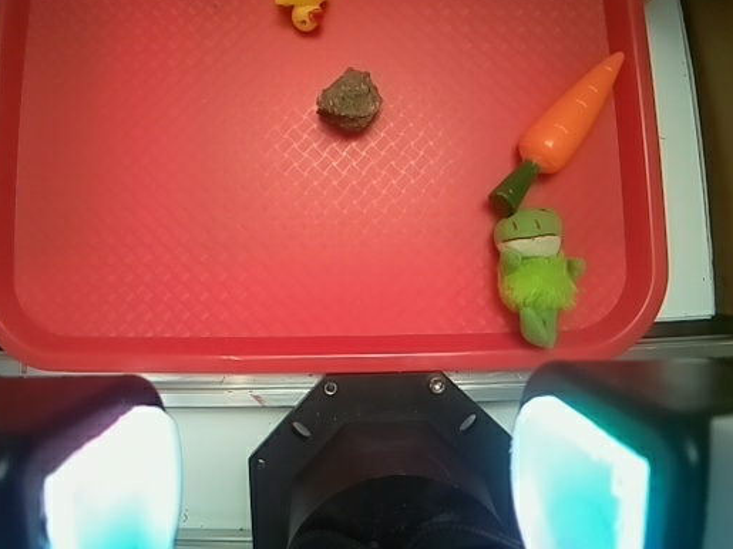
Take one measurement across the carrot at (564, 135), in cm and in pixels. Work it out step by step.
Physical size ≈ 2.9 cm
Endpoints: (542, 114), (577, 148)
Size in pixels = √((577 - 542)² + (148 - 114)²) = 49 px
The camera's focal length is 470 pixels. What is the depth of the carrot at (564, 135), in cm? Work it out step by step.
Depth = focal length · physical size / size in pixels = 470 · 2.9 / 49 = 27.8 cm
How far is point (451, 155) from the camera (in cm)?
29.3
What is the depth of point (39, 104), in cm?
30.3
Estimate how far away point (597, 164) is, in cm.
29.0
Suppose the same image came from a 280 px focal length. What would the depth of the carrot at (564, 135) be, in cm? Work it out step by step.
Depth = focal length · physical size / size in pixels = 280 · 2.9 / 49 = 16.6 cm
